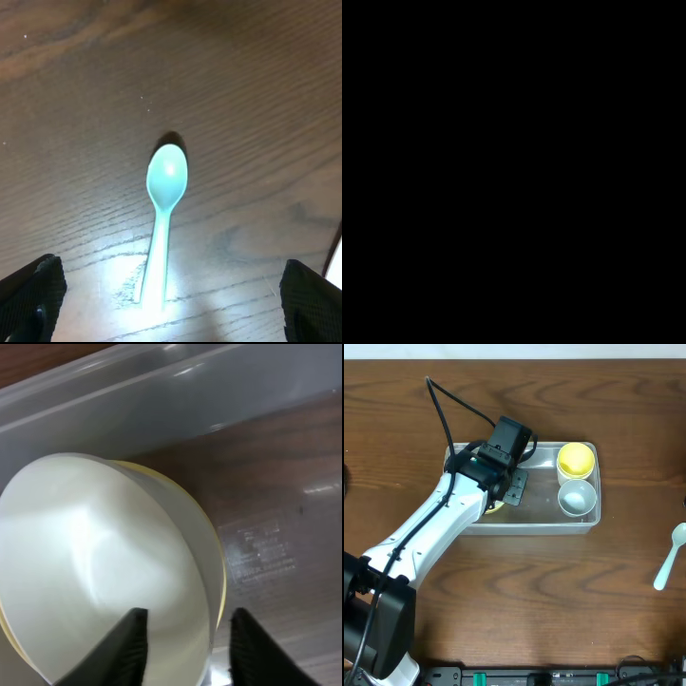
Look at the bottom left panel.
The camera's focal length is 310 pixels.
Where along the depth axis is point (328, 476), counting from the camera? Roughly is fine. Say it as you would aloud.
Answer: nineteen centimetres
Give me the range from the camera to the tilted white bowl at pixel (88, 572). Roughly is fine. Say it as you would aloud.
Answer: eighteen centimetres
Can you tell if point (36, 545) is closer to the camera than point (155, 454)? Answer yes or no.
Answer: yes
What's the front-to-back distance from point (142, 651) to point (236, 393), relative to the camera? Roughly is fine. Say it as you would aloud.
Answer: nine centimetres
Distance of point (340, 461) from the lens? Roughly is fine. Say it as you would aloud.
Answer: eighteen centimetres
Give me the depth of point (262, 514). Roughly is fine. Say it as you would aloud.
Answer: nineteen centimetres
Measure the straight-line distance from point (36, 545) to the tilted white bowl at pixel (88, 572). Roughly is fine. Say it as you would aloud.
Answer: three centimetres
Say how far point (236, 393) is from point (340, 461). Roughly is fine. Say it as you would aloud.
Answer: eight centimetres
